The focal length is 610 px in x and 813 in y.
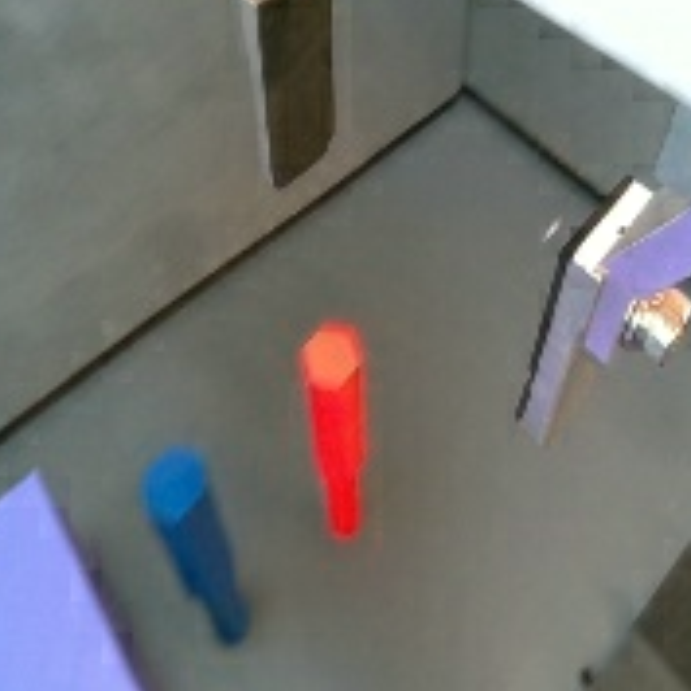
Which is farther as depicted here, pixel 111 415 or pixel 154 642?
pixel 111 415

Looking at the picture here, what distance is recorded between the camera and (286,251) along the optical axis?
40.4 cm

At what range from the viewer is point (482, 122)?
465 millimetres

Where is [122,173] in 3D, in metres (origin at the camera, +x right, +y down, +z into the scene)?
(-0.128, -0.074, 0.362)

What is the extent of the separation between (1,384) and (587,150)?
380mm

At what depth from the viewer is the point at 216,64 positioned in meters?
0.385

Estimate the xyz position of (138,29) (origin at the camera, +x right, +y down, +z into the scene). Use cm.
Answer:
(-11.9, -13.7, 36.5)

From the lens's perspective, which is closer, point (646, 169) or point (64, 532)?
point (64, 532)

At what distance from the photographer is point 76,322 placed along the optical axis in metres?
0.352

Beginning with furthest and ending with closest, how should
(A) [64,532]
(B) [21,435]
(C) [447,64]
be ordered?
1. (C) [447,64]
2. (B) [21,435]
3. (A) [64,532]

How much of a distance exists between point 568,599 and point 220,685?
0.164 m

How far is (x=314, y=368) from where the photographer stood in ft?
0.746

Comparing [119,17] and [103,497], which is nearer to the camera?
[103,497]

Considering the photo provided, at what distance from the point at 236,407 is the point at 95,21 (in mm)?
181

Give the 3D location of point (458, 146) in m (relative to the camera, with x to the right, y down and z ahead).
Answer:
(0.083, -0.109, 0.451)

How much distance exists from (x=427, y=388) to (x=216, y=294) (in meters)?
0.140

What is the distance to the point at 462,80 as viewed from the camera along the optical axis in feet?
1.582

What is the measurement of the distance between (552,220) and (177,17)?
255 millimetres

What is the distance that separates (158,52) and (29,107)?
7.5 cm

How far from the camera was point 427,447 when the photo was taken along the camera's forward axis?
1.069ft

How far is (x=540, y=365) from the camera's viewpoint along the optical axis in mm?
117

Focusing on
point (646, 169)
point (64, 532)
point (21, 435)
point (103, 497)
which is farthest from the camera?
point (646, 169)

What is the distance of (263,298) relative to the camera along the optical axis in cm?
38.5
